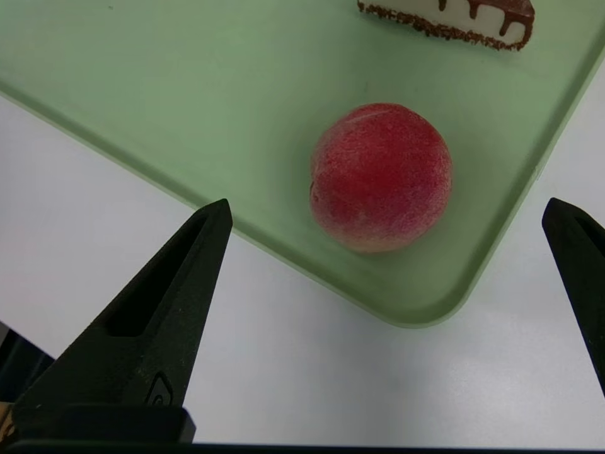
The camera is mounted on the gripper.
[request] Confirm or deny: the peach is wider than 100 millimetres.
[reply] Nope
